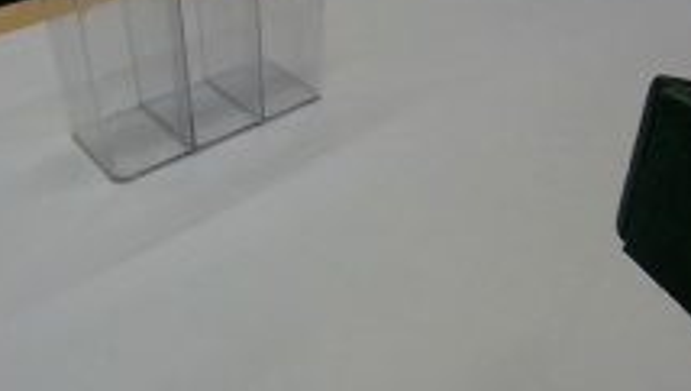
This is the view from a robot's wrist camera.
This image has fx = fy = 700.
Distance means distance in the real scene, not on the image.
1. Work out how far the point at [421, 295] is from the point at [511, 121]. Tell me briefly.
Somewhere around 13.5 cm.
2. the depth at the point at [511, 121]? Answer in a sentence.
Its depth is about 37.2 cm.
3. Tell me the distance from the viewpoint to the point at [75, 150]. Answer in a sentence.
It's 34.6 cm away.
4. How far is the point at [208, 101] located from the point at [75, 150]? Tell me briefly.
About 7.6 cm apart.
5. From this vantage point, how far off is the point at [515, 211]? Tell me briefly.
Maybe 31.7 cm.
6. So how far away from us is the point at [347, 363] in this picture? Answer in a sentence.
Its depth is about 25.0 cm.
